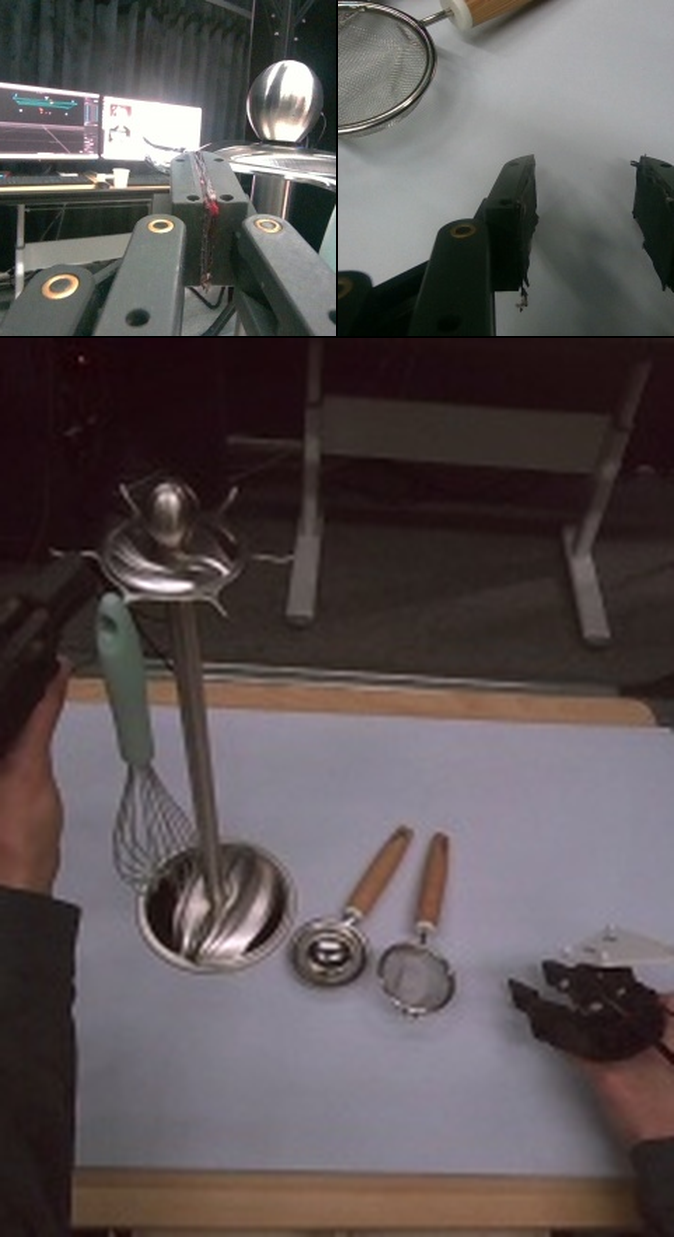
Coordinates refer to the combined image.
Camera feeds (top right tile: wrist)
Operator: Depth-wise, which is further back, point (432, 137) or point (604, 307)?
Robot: The farther one is point (432, 137).
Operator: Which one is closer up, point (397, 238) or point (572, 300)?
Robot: Point (572, 300).
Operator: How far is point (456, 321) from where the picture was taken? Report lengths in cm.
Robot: Maybe 4.9 centimetres.
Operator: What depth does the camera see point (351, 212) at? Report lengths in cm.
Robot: It's roughly 13.1 centimetres from the lens.
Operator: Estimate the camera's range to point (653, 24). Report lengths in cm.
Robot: Close to 15.4 centimetres.
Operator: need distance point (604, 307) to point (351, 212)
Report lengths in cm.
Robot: Roughly 10.3 centimetres.
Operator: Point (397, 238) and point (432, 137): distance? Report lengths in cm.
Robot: ~4.5 centimetres
